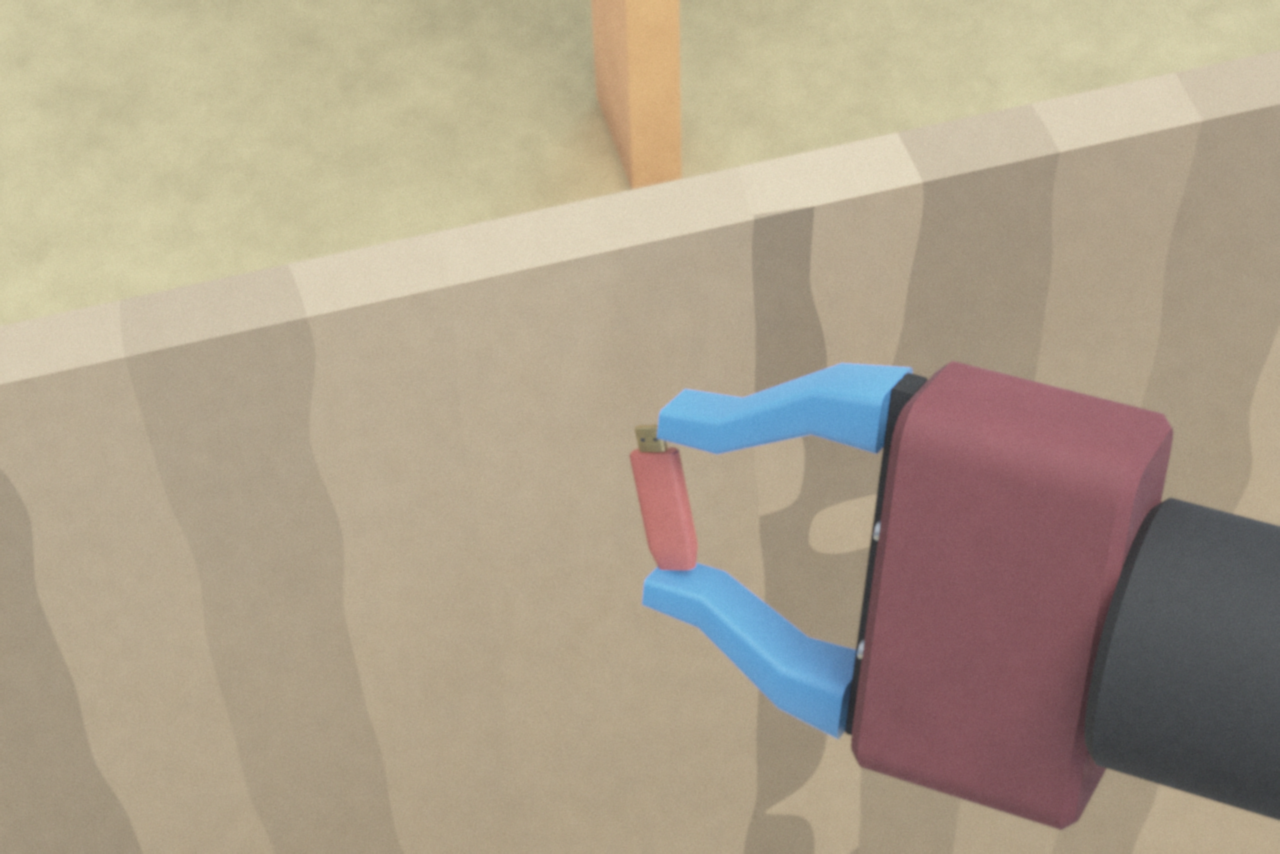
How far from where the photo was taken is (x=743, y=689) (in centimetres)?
86.2

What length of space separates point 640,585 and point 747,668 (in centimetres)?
14.4

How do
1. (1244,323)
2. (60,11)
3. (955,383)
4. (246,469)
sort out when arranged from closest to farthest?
(955,383)
(246,469)
(1244,323)
(60,11)

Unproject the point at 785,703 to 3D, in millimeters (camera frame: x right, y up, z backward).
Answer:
(38, -72, -653)

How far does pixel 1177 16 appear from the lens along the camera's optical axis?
2193 mm

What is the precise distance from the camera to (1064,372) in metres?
0.769

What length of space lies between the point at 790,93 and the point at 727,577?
4.982ft

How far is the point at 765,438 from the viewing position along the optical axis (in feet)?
2.056

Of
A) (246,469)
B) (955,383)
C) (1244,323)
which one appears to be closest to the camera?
(955,383)

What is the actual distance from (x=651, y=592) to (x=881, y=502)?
0.072 metres

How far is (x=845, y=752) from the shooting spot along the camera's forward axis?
3.002 feet

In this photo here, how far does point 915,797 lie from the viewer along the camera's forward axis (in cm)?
95.7

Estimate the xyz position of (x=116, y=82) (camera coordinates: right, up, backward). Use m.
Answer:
(-0.455, 0.300, -2.173)

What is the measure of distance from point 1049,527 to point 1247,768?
0.234ft

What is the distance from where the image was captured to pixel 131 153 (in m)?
2.119

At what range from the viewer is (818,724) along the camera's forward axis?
65.0cm

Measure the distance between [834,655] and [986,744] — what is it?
56 mm

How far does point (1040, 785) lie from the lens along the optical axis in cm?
61.6

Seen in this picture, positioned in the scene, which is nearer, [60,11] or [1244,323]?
[1244,323]

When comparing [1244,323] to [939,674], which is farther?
[1244,323]

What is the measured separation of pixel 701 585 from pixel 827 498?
13.6cm

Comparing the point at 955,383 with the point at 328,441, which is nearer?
the point at 955,383

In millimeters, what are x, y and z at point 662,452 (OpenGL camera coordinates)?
(6, -7, -651)
